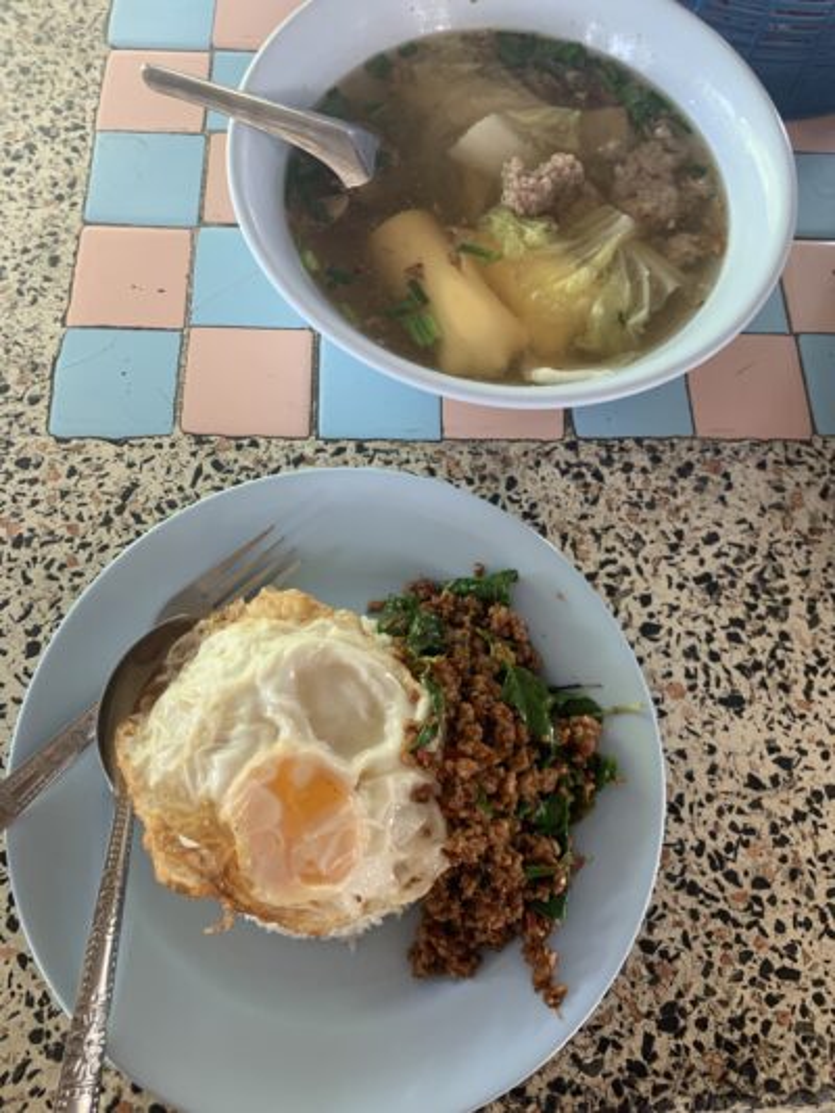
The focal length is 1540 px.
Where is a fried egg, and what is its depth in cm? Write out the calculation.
Pixel: (284, 769)
Edge pixels: (213, 619), (364, 928)
Size in the image = √((364 − 213)² + (928 − 619)²) = 344 px
Real size ≈ 11.1 cm
Depth = focal length × real size / size in the image = 1540 × 11.1 / 344 = 49.7 cm
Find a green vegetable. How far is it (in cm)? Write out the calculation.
Pixel: (581, 280)
Edge pixels: (483, 228), (662, 305)
Size in the image = √((662 − 483)² + (305 − 228)²) = 195 px
Real size ≈ 7.7 cm
Depth = focal length × real size / size in the image = 1540 × 7.7 / 195 = 60.8 cm
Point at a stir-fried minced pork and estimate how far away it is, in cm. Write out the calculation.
Pixel: (497, 790)
Edge pixels: (476, 581), (547, 1003)
Size in the image = √((547 − 476)² + (1003 − 581)²) = 428 px
Real size ≈ 14.2 cm
Depth = focal length × real size / size in the image = 1540 × 14.2 / 428 = 51.1 cm
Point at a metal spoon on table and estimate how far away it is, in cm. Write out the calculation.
Pixel: (280, 124)
Edge pixels: (142, 67), (374, 161)
Size in the image = √((374 − 142)² + (161 − 67)²) = 250 px
Real size ≈ 9.5 cm
Depth = focal length × real size / size in the image = 1540 × 9.5 / 250 = 58.5 cm
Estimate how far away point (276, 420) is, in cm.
62.6
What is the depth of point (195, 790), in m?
0.50
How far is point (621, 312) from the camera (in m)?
0.60
